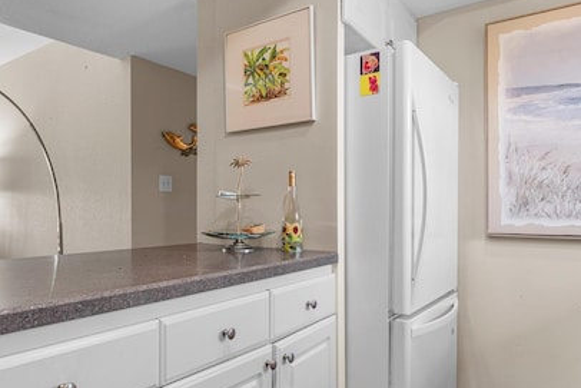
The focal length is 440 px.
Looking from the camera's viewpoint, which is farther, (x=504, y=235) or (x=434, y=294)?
(x=504, y=235)

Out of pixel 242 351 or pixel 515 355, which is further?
pixel 515 355

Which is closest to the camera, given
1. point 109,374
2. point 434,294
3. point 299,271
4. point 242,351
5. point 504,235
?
point 109,374

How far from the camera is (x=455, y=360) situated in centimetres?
229

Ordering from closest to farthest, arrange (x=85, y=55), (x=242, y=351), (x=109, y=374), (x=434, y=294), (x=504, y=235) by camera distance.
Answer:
(x=109, y=374) → (x=242, y=351) → (x=434, y=294) → (x=504, y=235) → (x=85, y=55)

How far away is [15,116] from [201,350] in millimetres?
3874

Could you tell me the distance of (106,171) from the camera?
3.28 meters

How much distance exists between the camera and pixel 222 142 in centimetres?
211

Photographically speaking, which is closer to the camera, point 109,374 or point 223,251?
point 109,374

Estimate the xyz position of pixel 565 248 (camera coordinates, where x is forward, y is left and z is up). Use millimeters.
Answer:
(2196, -1276, -258)

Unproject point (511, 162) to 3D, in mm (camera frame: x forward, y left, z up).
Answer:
(2286, -1071, 151)

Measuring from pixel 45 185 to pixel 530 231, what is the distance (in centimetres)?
357

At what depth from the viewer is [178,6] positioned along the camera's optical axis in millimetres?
2361

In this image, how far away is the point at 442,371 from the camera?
6.77ft

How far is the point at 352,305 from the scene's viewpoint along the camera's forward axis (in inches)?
69.8

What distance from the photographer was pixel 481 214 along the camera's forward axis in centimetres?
238

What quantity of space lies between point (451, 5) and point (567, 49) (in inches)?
23.5

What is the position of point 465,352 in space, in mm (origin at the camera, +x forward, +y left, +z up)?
(2390, -905, -832)

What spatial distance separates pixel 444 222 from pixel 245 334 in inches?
46.7

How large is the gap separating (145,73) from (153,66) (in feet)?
0.37

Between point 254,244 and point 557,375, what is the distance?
156 centimetres

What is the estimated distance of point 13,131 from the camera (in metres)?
4.00

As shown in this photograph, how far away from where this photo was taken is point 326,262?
1.67 meters
